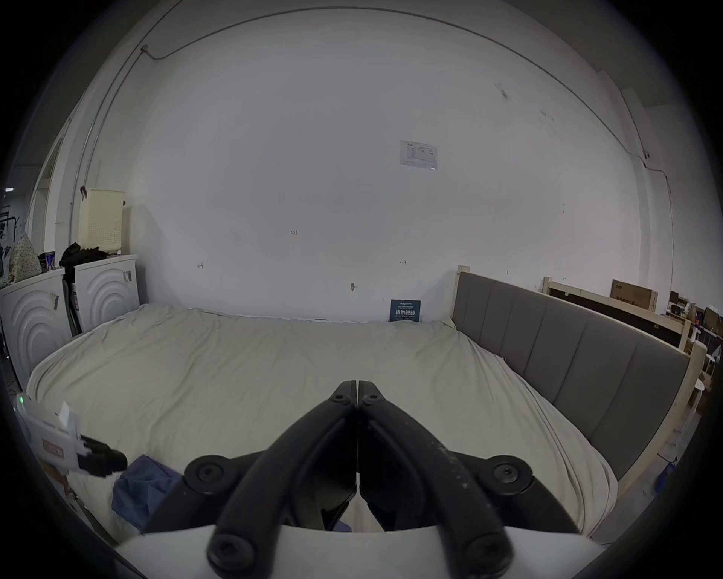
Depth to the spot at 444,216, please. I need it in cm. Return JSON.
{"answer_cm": 113.2}

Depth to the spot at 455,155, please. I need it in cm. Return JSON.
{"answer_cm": 105.6}

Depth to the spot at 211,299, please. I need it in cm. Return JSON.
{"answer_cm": 114.4}

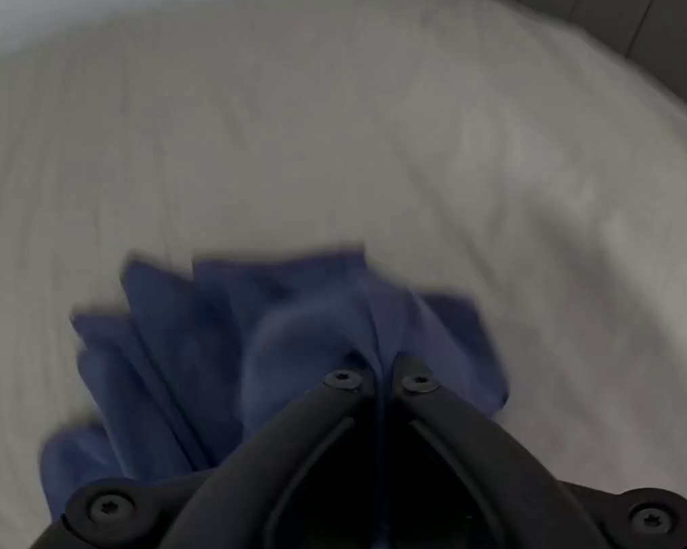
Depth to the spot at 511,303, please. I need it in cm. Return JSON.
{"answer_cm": 28.8}

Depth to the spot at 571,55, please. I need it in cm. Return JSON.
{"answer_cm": 49.6}

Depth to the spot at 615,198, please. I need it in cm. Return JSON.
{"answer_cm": 34.9}

